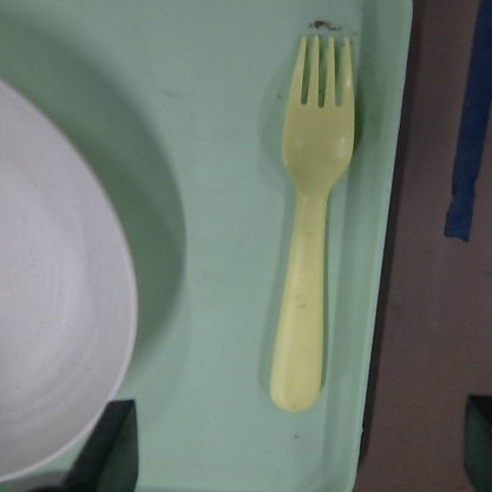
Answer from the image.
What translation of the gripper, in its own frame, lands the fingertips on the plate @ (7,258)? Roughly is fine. Left: 12 centimetres, then up: 3 centimetres, then forward: 7 centimetres
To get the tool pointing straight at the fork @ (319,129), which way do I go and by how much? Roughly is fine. Right: 1 centimetre and up: 9 centimetres
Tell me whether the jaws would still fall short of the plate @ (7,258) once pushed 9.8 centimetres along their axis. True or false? False
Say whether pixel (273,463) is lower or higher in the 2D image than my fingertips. Lower
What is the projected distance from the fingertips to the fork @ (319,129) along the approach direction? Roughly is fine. ~5 centimetres
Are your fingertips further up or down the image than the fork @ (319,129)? Down
